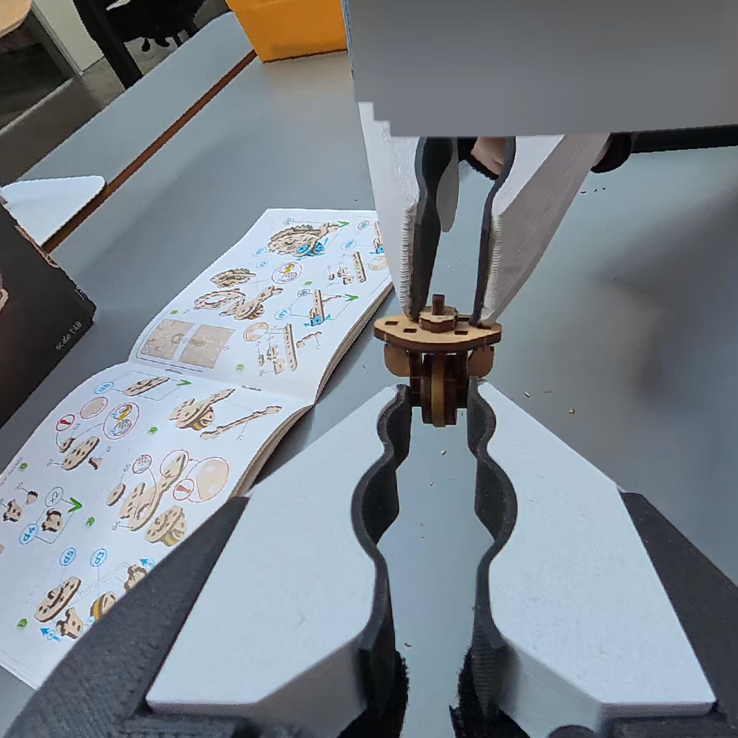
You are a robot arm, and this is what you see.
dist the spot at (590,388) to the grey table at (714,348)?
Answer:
5.3 cm
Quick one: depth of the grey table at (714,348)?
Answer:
21.6 cm
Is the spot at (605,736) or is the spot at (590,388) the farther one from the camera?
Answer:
The spot at (590,388)
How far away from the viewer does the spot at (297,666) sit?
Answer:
6.6 cm
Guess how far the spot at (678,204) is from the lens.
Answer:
28.6 cm
